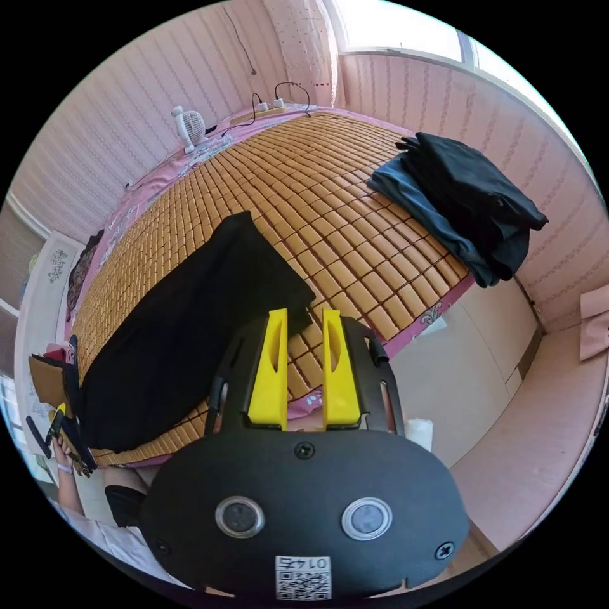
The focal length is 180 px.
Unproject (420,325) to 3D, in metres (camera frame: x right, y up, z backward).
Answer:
(0.167, -0.022, -0.227)

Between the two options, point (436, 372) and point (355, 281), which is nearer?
point (355, 281)

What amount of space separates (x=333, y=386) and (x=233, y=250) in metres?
0.29

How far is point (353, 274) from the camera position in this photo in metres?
0.23

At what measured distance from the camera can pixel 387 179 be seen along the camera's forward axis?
0.23m

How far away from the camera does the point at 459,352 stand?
0.64 metres

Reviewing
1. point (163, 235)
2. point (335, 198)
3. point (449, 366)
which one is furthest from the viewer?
point (449, 366)

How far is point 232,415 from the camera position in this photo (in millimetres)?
57

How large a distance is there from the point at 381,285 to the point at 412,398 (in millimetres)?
688

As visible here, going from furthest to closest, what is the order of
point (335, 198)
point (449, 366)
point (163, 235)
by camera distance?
point (449, 366) > point (163, 235) > point (335, 198)

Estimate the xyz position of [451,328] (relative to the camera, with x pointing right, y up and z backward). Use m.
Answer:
(0.694, -0.088, -0.680)

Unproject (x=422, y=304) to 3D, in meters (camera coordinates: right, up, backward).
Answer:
(0.152, 0.007, -0.202)

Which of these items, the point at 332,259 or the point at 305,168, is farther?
the point at 305,168

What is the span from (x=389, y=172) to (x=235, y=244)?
0.973 ft

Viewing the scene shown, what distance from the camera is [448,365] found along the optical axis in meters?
0.64

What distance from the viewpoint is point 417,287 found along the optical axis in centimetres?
20.8

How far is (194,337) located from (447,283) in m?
0.39

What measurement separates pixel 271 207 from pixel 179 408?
15.44 inches

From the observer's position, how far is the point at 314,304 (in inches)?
9.09

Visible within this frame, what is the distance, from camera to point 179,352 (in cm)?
24.4

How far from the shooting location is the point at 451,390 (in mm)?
599

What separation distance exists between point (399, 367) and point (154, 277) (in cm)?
90.7
